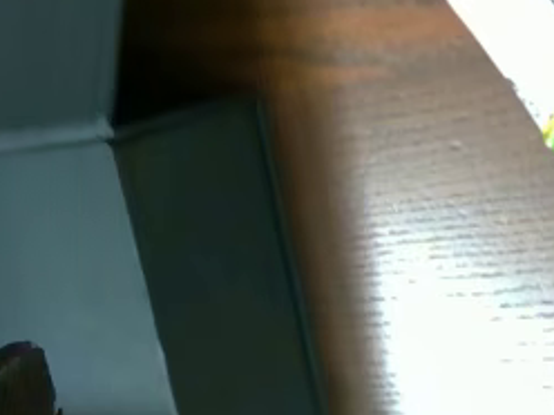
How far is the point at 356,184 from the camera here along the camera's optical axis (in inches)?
10.35

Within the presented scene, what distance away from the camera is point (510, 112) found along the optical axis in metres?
0.229

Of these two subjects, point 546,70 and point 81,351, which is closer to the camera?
point 546,70

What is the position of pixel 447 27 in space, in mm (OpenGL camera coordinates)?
(56, 59, -230)

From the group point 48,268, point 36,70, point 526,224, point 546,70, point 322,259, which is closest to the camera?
point 546,70

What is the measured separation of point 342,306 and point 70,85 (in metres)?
0.130

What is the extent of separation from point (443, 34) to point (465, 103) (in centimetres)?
2.4

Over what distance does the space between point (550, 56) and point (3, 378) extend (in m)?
0.159

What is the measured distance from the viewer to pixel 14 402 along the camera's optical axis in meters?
0.094

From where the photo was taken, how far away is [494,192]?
240 millimetres

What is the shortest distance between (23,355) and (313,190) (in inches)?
7.18

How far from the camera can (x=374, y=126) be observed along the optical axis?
253 mm

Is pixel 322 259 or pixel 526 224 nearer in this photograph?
pixel 526 224

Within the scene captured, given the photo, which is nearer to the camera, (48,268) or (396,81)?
(396,81)

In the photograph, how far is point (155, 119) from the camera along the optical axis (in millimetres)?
231

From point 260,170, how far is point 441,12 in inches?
3.56

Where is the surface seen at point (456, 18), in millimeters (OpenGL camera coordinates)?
(59, 62, -227)

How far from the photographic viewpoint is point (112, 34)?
8.23 inches

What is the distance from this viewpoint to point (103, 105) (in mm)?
207

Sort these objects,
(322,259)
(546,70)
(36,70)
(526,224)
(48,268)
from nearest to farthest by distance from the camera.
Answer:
1. (546,70)
2. (36,70)
3. (526,224)
4. (322,259)
5. (48,268)

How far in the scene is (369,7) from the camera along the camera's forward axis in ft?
0.787

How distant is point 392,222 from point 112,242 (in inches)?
4.88

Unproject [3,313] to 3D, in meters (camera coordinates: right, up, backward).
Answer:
(-0.123, -0.047, -0.362)
